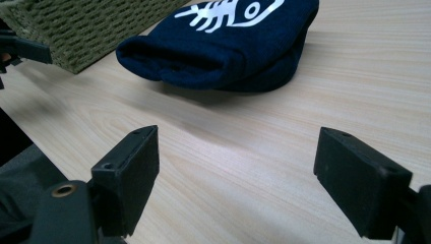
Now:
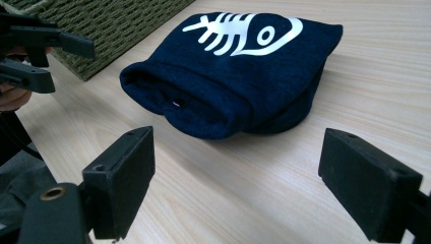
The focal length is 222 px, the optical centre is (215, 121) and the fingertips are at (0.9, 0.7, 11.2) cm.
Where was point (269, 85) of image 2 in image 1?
[258, 43]
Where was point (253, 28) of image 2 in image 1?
[240, 7]
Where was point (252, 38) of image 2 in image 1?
[240, 15]
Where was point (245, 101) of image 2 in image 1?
[238, 52]
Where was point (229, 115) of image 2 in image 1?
[224, 59]
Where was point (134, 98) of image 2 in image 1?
[130, 68]
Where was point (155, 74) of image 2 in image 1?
[151, 44]
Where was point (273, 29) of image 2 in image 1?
[259, 4]
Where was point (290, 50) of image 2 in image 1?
[274, 17]
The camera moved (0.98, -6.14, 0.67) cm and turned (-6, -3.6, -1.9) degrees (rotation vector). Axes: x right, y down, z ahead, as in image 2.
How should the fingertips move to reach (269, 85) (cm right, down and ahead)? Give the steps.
In image 1: (258, 43)
Lens distortion: small
With the camera's turn undone = (258, 43) rotated by (6, 3.6, 1.9) degrees = (278, 16)
Parallax in y = 16 - 85 = -69 px
Pixels from centre = 16 - 121 = -105 px
Depth = (focal length * move down - pixels from centre * move ahead) / parallax = (222 * (-6.14) - (-105) * 0.67) / (-69) = (-1363.08 - (-70.35)) / (-69) = -1292.73 / (-69) = 18.7 cm
Right of the camera = (x - centre x) * depth / focal length = (269 - 215) * 18.7 / 222 = 4.5 cm
Down from the camera = (y - centre y) * depth / focal length = (85 - 121) * 18.7 / 222 = -3.0 cm
Offset = (right, down, depth) - fingertips = (4.5, -3.0, 18.7) - (0.9, 0.7, 11.2) = (3.6, -3.7, 7.5) cm
Between the fingers? no
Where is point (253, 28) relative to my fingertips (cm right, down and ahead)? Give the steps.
In image 1: (240, 7)
Lens distortion: small
With the camera's turn undone = (240, 7) rotated by (6, 3.6, 1.9) degrees = (261, -24)
Parallax in y = -24 - 28 = -52 px
Pixels from centre = -24 - 121 = -145 px
Depth = (focal length * move down - pixels from centre * move ahead) / parallax = (222 * (-6.14) - (-145) * 0.67) / (-52) = (-1363.08 - (-97.15)) / (-52) = -1265.93 / (-52) = 24.3 cm
Right of the camera = (x - centre x) * depth / focal length = (253 - 215) * 24.3 / 222 = 4.2 cm
Down from the camera = (y - centre y) * depth / focal length = (28 - 121) * 24.3 / 222 = -10.2 cm
Offset = (right, down, depth) - fingertips = (4.2, -10.2, 24.3) - (0.9, 0.7, 11.2) = (3.3, -10.9, 13.1) cm
Between the fingers? no
